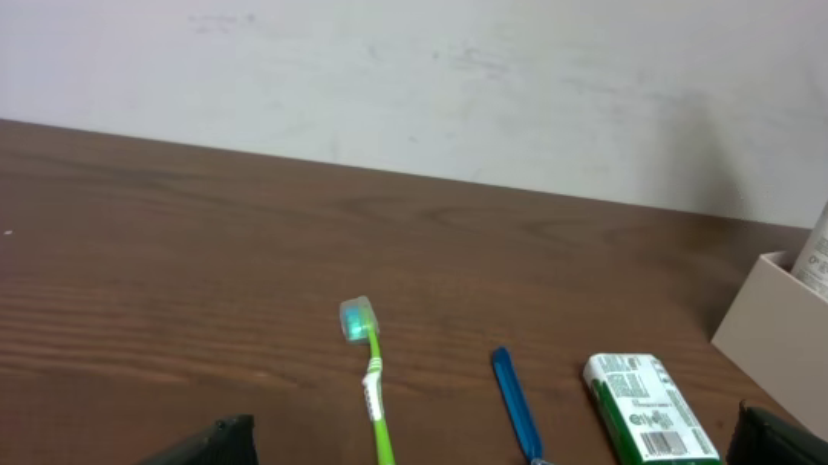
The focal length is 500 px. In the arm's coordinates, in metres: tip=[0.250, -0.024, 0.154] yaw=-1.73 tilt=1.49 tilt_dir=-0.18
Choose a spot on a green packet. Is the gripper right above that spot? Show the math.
Green packet: at (658, 438)
Spot straight below the gripper: below the image
Offset right in the image ≈ 0.138 m
Offset up in the image ≈ 0.133 m
Image right, in the arm's axes = (cos(yaw), sin(yaw)) = (cos(-1.73), sin(-1.73)) = (-0.159, -0.987)
Image up, in the arm's axes = (-sin(yaw), cos(yaw)) = (0.987, -0.159)
Move = offset right · image right + offset up · image up = 0.138 · (-0.159, -0.987) + 0.133 · (0.987, -0.159) = (0.109, -0.157) m
Target = tip + move = (0.250, -0.024) + (0.109, -0.157) = (0.359, -0.181) m
Distance to move = √(0.109² + (-0.157)²) = 0.191 m
Lined up (within 0.02 m)? 0.191 ≥ 0.02, so no
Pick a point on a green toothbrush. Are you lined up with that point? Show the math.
Green toothbrush: at (360, 326)
Spot straight below the gripper: below the image
Offset right in the image ≈ -0.052 m
Offset up in the image ≈ 0.207 m
Image right, in the arm's axes = (cos(yaw), sin(yaw)) = (cos(-1.73), sin(-1.73)) = (-0.159, -0.987)
Image up, in the arm's axes = (-sin(yaw), cos(yaw)) = (0.987, -0.159)
Move = offset right · image right + offset up · image up = -0.052 · (-0.159, -0.987) + 0.207 · (0.987, -0.159) = (0.213, 0.018) m
Target = tip + move = (0.250, -0.024) + (0.213, 0.018) = (0.463, -0.006) m
Distance to move = √(0.213² + 0.018²) = 0.214 m
Lined up (within 0.02 m)? 0.214 ≥ 0.02, so no
